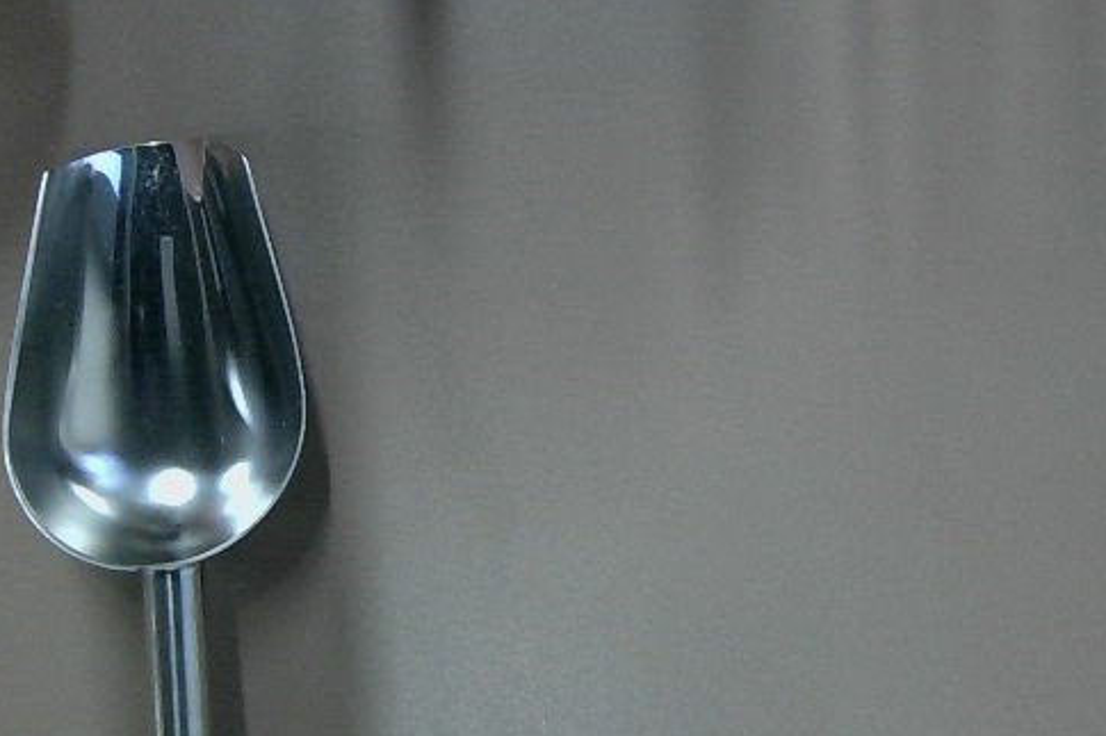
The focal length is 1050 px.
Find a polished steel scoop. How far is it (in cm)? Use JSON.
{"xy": [156, 399], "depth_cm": 35.3}
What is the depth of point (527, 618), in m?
0.386
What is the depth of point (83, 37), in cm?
37.9
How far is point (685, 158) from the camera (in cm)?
38.4
